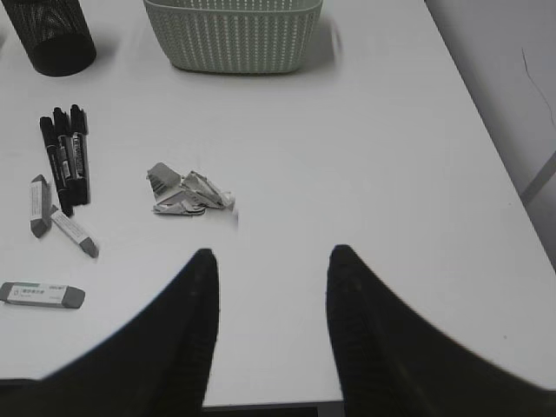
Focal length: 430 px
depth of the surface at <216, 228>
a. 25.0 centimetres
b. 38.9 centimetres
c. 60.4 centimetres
b
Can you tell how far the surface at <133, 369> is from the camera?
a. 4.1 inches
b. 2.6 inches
b
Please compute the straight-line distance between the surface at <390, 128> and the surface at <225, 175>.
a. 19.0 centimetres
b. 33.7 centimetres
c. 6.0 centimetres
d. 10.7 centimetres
a
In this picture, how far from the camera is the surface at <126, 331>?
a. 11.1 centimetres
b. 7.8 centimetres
b
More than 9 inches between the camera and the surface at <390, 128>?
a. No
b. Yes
b
